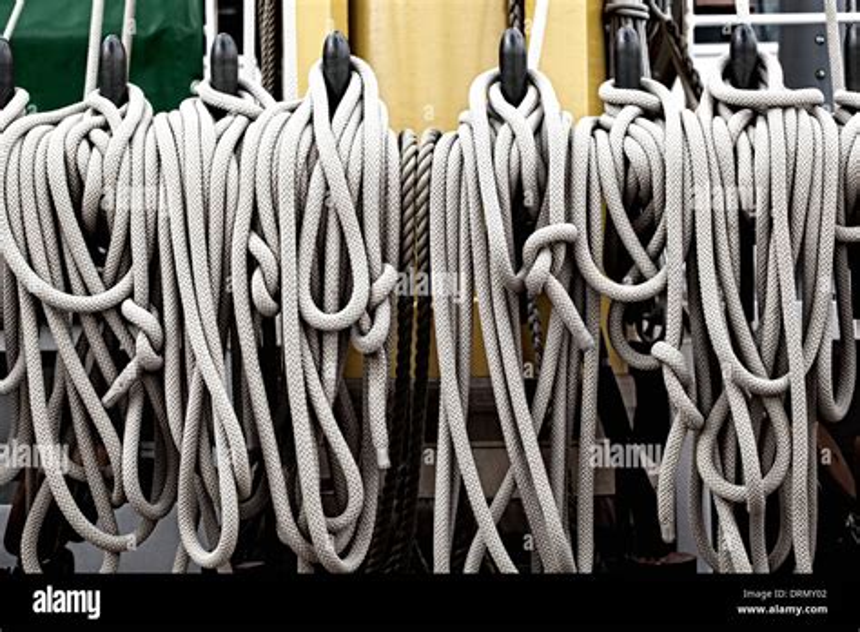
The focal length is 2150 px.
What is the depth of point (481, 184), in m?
2.38
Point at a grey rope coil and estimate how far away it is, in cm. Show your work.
Location: (790, 320)
Endpoints: (753, 571), (772, 59)
Apparent size = √((772 − 753)² + (571 − 59)²) = 512 px
Actual size ≈ 57.0 cm
Depth = focal length × actual size ÷ apparent size = 2150 × 57.0 ÷ 512 = 239.4 cm
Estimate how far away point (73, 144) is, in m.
2.43
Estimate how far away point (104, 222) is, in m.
2.44
